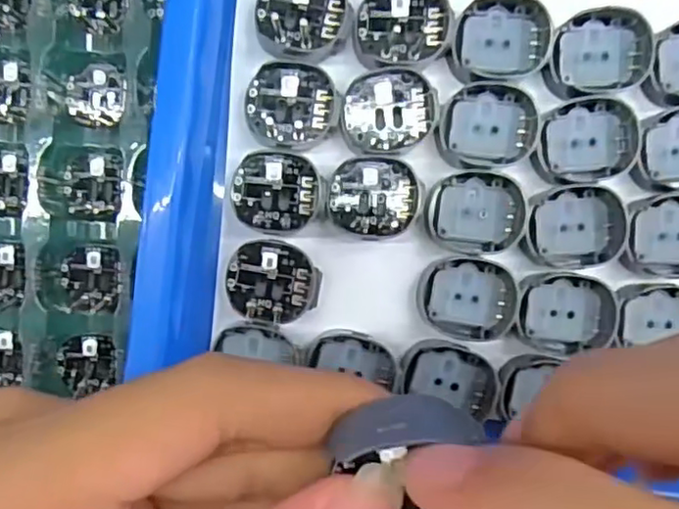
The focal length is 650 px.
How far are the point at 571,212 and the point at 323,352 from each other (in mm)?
88

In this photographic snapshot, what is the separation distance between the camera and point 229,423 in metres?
0.113

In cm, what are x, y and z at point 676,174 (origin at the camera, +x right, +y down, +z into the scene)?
(10.2, -2.4, 21.2)

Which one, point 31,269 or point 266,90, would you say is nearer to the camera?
point 266,90

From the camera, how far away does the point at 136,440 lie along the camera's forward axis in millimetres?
105

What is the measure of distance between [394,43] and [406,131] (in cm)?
2.7

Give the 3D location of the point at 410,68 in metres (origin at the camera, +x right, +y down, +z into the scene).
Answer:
(0.021, -0.056, 0.202)

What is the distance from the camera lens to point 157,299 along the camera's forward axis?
7.22 inches

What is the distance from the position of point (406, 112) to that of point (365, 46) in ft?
0.077

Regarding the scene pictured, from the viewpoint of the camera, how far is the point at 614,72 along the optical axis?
211mm

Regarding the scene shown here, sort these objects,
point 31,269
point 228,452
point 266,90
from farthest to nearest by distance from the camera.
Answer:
1. point 31,269
2. point 266,90
3. point 228,452

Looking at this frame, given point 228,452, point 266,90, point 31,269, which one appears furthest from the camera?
point 31,269

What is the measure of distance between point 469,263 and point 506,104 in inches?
1.96

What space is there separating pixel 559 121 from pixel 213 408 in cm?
14.8

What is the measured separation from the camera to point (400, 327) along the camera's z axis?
0.212 meters

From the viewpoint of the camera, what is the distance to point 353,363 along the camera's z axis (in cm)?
20.4

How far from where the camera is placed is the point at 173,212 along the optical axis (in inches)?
7.27

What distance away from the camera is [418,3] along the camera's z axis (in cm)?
20.2

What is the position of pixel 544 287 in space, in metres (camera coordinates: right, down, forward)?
(0.063, 0.010, 0.210)

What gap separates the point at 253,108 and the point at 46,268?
9.6 centimetres

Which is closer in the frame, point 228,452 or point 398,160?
point 228,452

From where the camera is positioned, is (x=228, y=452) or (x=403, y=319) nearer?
(x=228, y=452)

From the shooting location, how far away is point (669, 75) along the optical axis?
0.693ft
